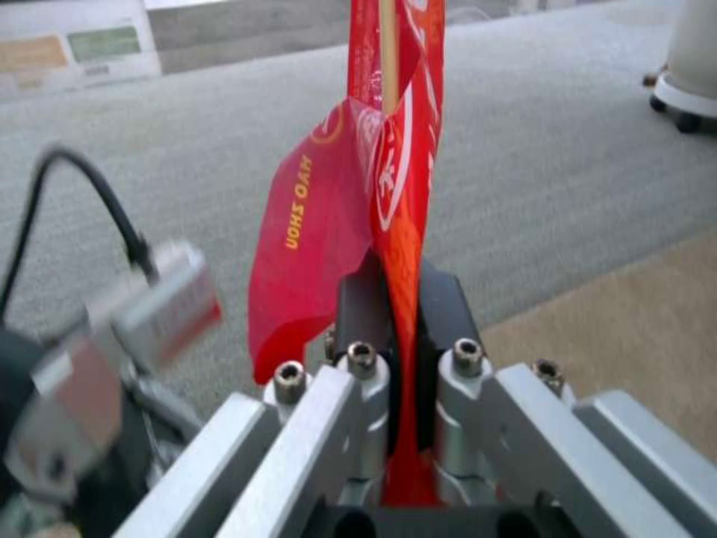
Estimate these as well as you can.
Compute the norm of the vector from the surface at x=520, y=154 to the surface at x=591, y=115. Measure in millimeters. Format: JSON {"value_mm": 447}
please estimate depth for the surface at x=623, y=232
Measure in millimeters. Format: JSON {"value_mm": 880}
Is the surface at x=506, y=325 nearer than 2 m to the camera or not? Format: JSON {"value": true}
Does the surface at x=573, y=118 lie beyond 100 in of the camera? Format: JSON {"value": false}
